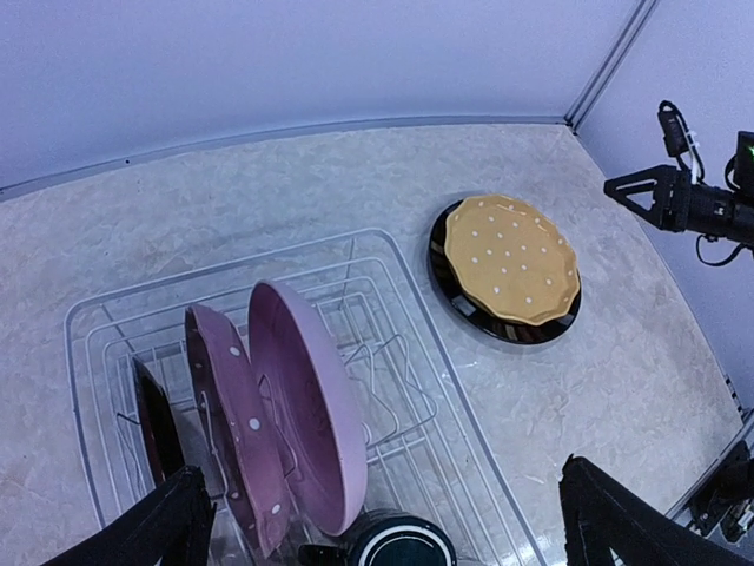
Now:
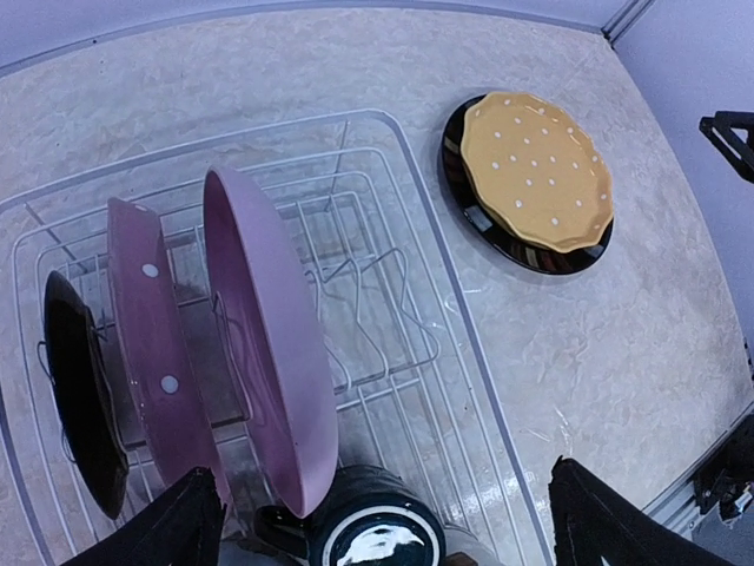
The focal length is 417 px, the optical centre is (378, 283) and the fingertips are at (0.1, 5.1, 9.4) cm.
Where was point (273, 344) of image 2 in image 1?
[327, 401]
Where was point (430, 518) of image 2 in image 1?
[441, 534]
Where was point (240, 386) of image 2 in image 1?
[286, 443]
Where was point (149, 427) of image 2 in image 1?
[242, 457]
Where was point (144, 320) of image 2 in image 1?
[234, 383]
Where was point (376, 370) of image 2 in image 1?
[390, 434]
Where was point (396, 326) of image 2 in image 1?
[403, 398]
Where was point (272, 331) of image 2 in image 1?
[325, 392]
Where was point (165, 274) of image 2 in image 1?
[243, 354]
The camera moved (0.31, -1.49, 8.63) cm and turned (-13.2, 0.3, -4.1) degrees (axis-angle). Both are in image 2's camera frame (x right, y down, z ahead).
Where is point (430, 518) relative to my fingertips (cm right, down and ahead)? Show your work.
Match in image 1: (441, 534)
Lens distortion: too large to triangulate
Depth ≈ 21.6 cm
Right of the camera ≈ 3.0 cm
Down from the camera ≈ 13.7 cm
From the fingertips = (right, down, depth) - fingertips = (3.0, 13.7, 21.6) - (0.1, 5.1, 9.4) = (2.9, 8.6, 12.2) cm
Would closing now pinch that exact spot? no
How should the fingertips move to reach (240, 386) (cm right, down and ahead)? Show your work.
Match in image 1: (286, 443)
Lens distortion: too large to triangulate
Depth ≈ 29.9 cm
Right of the camera ≈ -10.5 cm
Down from the camera ≈ 7.8 cm
From the fingertips = (right, down, depth) - fingertips = (-10.5, 7.8, 29.9) - (0.1, 5.1, 9.4) = (-10.6, 2.7, 20.5) cm
Would closing now pinch that exact spot? no
